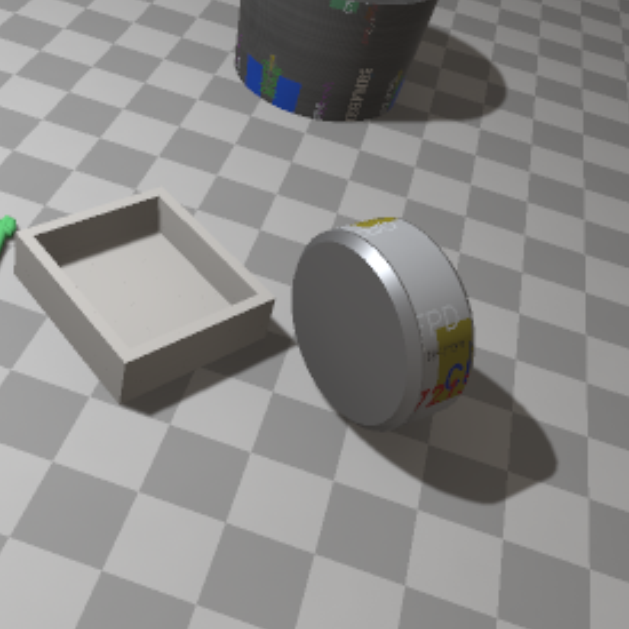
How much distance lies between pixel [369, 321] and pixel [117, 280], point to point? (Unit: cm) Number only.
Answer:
13
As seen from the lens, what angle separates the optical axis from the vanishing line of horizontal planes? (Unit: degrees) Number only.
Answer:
42
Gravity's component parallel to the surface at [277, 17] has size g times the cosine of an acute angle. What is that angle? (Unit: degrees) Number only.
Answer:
4
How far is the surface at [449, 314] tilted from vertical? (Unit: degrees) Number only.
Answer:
47
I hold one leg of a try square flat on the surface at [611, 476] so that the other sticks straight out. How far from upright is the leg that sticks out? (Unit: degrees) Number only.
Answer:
0
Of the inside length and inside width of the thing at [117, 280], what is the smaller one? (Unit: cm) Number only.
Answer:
7
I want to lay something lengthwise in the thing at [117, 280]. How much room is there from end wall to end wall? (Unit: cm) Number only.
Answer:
8
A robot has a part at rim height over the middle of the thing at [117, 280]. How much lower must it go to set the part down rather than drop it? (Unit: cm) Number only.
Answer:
2
